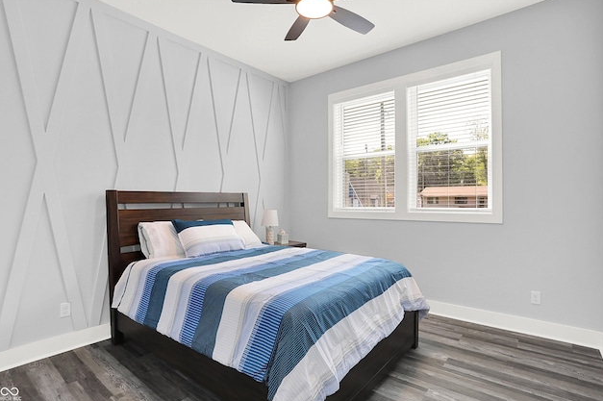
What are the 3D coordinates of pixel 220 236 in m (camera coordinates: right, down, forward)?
(-0.77, 0.34, 3.19)

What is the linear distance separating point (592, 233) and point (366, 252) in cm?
208

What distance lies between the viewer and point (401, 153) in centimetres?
377

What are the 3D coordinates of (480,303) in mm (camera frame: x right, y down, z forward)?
(1743, 1003, 3258)

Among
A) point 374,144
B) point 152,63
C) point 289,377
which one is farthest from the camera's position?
point 374,144

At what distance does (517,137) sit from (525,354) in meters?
1.84

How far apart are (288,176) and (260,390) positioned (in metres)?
3.47

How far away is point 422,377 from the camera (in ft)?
7.38

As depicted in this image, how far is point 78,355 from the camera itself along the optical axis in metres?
2.57

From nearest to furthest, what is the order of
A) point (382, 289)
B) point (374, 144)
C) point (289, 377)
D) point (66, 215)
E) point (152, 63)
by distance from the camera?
point (289, 377)
point (382, 289)
point (66, 215)
point (152, 63)
point (374, 144)

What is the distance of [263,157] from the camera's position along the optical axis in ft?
14.8

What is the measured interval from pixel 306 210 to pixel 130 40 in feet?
9.22

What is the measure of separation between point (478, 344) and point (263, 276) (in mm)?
1921

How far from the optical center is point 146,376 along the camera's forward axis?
2.24 meters

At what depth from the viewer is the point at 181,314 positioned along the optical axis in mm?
2130

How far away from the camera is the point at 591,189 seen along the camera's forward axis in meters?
2.72

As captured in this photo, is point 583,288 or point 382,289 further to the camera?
point 583,288

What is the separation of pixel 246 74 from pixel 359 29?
6.67ft

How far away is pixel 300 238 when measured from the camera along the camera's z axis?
4.74 m

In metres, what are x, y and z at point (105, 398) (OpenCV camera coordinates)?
(-1.18, 1.19, 1.99)

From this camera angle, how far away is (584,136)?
2.75m

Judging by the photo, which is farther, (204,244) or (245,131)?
(245,131)

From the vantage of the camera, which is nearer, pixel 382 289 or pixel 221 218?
pixel 382 289
